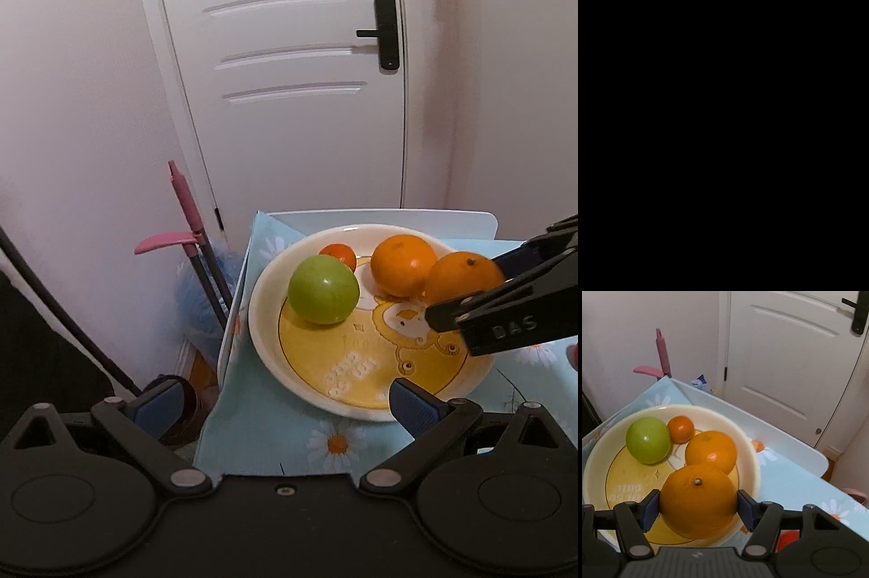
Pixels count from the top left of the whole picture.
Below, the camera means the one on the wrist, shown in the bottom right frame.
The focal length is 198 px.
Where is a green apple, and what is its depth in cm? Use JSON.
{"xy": [648, 440], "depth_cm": 21.7}
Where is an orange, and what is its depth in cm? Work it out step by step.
Pixel: (711, 452)
Opposite edges: (687, 444), (737, 456)
Apparent size = √((737 - 687)² + (456 - 444)²) = 51 px
Actual size ≈ 5.6 cm
Depth = focal length · actual size / apparent size = 198 · 5.6 / 51 = 21.7 cm
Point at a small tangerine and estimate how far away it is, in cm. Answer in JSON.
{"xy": [680, 429], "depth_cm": 25.1}
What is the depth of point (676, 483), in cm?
12.8
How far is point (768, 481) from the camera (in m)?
0.236
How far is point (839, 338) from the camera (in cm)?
66.7
